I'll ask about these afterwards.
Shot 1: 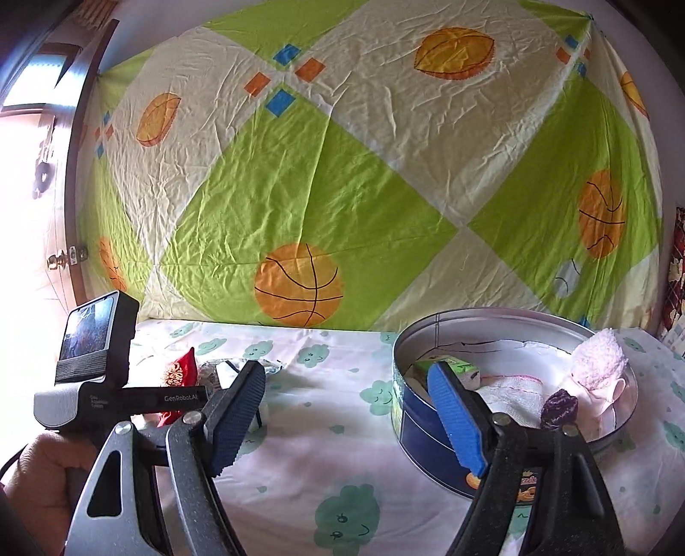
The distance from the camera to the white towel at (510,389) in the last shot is 8.2 inches.
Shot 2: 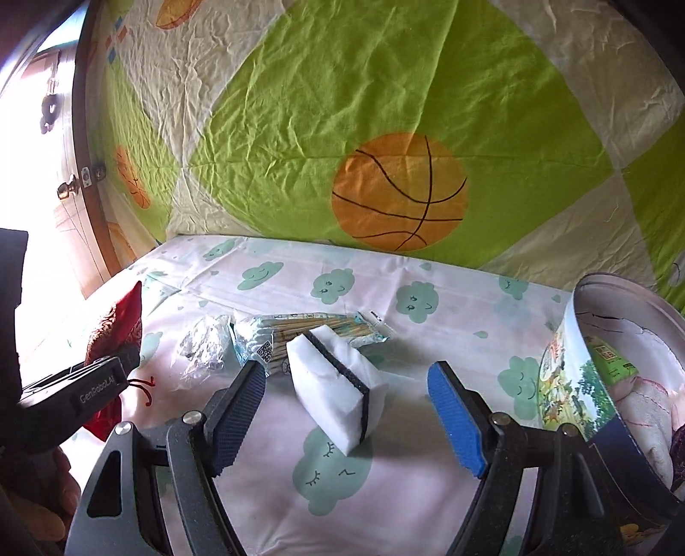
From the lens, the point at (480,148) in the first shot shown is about 11.6 inches away.
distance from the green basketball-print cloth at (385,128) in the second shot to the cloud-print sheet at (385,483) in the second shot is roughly 11.0 inches
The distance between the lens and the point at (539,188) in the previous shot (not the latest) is 12.0 inches.
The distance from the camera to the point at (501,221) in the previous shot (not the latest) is 13.2 inches.
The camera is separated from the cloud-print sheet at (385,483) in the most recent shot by 4.8 inches.
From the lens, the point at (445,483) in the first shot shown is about 5.8 inches away.
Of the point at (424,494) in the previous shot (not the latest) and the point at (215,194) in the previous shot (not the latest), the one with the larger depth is the point at (215,194) in the previous shot (not the latest).
